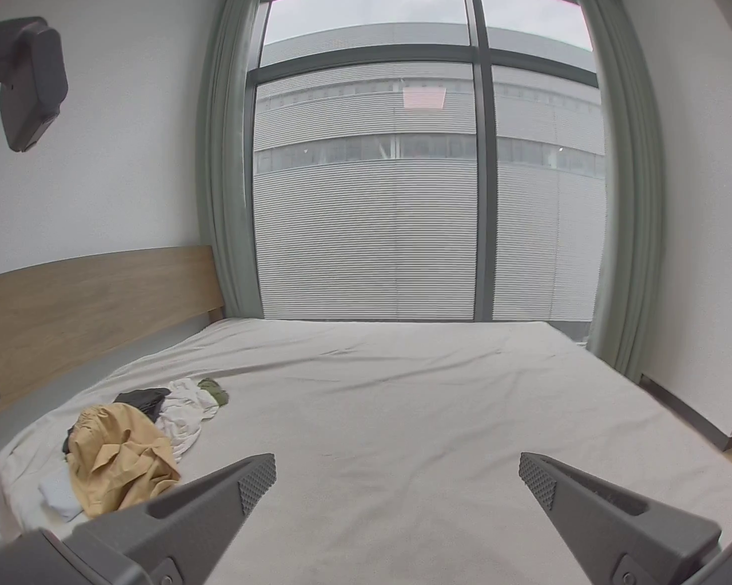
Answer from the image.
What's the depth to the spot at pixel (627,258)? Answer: 3.4 feet
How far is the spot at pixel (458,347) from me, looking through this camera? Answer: 3.2 feet
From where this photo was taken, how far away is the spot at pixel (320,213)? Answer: 5.1 feet
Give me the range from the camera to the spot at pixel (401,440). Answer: 1.6 feet
